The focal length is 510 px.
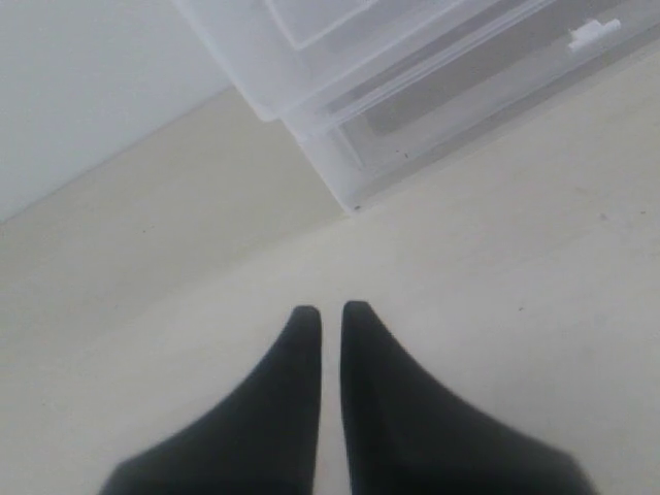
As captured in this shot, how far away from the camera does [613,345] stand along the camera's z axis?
233 mm

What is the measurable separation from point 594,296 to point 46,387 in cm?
37.7

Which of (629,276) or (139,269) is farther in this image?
(139,269)

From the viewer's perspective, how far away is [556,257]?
272 mm

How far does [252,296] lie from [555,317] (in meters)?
0.191

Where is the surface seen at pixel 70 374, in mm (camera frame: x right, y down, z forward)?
(-191, 111, 381)

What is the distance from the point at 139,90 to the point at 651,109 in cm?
46.3

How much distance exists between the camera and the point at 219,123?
0.521m

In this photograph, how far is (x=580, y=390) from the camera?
228 millimetres

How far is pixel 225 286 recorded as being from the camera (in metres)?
0.367

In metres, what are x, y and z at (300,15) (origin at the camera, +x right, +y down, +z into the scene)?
(-0.009, -0.072, 0.176)

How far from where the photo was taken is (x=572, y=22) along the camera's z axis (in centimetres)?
32.1

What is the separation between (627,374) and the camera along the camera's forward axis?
223 mm

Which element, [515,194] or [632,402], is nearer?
[632,402]

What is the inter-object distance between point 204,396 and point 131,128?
360mm

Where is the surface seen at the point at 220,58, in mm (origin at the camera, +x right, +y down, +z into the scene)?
(-36, -56, 172)

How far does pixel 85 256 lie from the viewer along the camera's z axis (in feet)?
1.559

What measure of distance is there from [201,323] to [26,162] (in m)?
0.356

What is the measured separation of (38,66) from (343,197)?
35.9 centimetres

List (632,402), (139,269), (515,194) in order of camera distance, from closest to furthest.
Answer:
(632,402) < (515,194) < (139,269)

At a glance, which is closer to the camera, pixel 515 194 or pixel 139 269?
pixel 515 194

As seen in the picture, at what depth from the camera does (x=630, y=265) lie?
0.825 feet

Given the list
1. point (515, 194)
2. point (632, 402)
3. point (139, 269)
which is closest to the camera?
point (632, 402)
